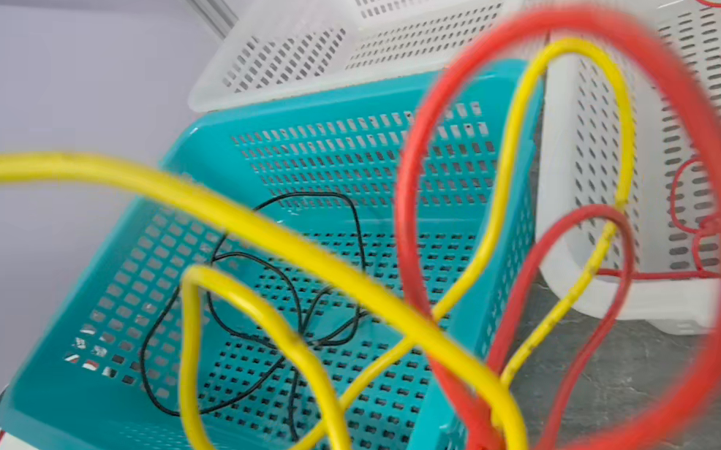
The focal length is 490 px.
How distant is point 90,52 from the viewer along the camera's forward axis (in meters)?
0.769

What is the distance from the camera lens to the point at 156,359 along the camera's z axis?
449 millimetres

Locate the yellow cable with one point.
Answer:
(303,242)

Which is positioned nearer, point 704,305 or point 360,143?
point 704,305

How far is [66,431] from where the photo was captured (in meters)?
0.334

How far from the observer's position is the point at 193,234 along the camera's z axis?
1.585 ft

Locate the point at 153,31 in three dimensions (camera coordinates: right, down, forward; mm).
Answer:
(-277, -254, 821)

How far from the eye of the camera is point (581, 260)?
0.638 feet

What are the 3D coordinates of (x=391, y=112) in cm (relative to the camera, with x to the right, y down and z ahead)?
(2.6, -7.2, 35.0)

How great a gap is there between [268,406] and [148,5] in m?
0.633

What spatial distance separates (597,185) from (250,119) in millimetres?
295

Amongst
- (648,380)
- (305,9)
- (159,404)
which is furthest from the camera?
(305,9)

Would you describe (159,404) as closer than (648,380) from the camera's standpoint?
No

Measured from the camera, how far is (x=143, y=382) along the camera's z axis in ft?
1.419

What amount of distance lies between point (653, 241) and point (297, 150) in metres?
0.286

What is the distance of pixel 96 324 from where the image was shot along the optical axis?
1.424 feet

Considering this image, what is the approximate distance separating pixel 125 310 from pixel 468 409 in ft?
1.373

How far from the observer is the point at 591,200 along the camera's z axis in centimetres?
23.0
